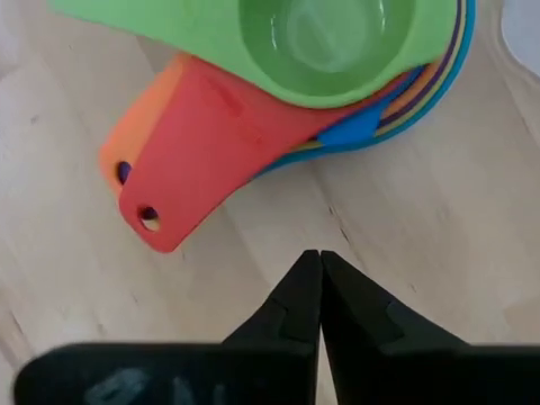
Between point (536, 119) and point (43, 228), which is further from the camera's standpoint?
point (43, 228)

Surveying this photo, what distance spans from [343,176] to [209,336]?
0.349 ft

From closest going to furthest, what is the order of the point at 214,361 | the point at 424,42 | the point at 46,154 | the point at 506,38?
1. the point at 214,361
2. the point at 424,42
3. the point at 506,38
4. the point at 46,154

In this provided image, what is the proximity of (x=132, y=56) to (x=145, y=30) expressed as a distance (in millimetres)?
101

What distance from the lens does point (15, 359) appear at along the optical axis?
214 millimetres

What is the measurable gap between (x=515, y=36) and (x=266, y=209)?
0.446 feet

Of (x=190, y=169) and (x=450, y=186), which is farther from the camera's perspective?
(x=450, y=186)

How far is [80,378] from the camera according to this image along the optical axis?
0.036 metres

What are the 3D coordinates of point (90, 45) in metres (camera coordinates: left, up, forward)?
(0.091, 0.080, 0.190)

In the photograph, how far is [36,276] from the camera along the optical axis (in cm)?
20.6

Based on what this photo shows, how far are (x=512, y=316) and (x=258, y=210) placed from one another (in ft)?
0.422

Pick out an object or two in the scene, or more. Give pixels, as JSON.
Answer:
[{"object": "green cup", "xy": [323, 39]}]

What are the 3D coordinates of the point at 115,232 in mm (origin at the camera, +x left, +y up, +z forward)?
(80, -16, 196)

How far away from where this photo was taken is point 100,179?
0.640 ft

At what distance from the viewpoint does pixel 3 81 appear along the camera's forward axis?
0.201 m

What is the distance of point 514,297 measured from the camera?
0.162 m

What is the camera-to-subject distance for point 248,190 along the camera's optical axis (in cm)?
18.1

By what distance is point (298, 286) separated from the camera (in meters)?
0.076
